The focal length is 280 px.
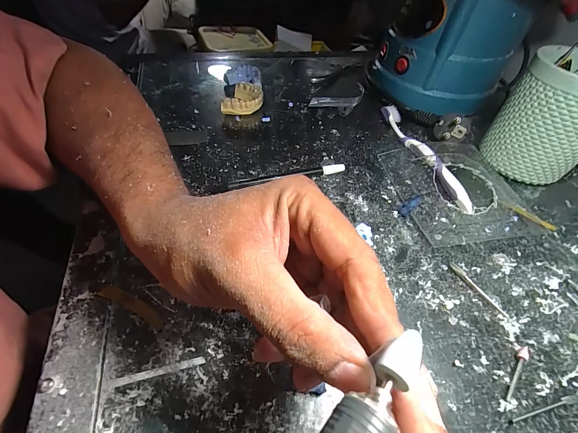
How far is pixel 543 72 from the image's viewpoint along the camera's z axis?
0.253 m

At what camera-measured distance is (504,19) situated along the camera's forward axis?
315 millimetres

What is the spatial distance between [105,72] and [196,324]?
217 mm

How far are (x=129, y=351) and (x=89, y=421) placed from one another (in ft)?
0.118

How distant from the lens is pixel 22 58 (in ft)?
0.661

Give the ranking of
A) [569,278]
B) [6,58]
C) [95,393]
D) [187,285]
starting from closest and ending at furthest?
[187,285] → [95,393] → [6,58] → [569,278]

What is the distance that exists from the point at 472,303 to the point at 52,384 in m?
0.279

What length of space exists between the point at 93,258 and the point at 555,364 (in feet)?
1.095

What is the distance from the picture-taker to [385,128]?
0.361 meters

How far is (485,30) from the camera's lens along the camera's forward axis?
12.63 inches

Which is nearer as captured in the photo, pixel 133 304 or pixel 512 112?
pixel 133 304

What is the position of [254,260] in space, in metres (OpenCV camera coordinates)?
(-0.013, 0.017, 0.108)

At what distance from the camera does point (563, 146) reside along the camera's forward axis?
26.6cm

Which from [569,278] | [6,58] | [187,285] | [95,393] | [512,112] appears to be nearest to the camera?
[187,285]

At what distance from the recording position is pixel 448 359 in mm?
186

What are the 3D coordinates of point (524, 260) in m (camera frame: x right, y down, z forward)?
(0.202, 0.038, 0.243)

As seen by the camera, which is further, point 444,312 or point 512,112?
point 512,112

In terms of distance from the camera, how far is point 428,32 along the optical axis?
0.336 metres

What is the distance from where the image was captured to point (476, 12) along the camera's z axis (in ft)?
0.991

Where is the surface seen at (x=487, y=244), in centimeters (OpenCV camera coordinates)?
(17.6, 2.5, 25.0)

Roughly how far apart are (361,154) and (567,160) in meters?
0.198

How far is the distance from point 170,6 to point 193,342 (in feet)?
4.449

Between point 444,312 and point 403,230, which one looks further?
point 403,230
